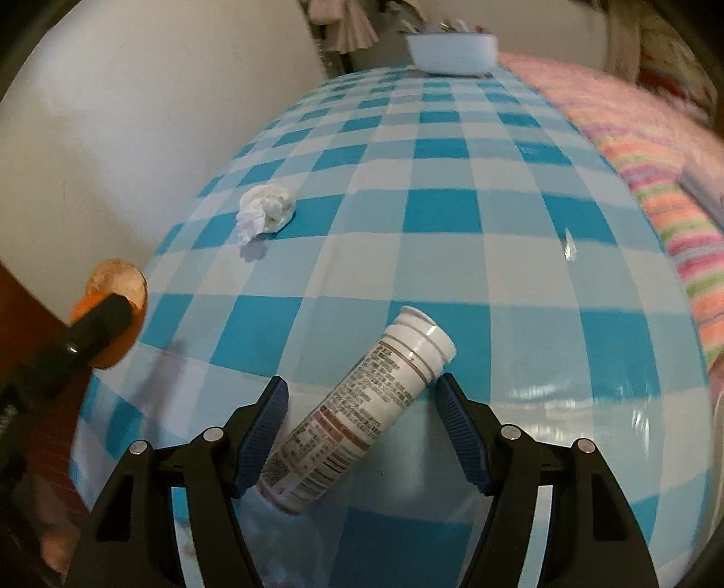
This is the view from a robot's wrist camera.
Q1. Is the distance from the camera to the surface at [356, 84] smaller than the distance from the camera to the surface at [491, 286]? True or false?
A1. false

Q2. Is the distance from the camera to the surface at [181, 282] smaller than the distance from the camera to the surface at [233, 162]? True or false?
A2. true

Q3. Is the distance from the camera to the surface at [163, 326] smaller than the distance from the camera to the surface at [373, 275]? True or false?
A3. false

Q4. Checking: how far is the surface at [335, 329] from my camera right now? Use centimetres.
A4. That's 15 centimeters.

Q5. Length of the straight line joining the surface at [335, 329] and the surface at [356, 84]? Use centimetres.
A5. Approximately 68 centimeters.

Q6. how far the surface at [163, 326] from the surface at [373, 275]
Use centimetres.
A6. 18 centimeters

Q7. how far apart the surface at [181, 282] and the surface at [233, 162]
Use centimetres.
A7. Approximately 26 centimeters.

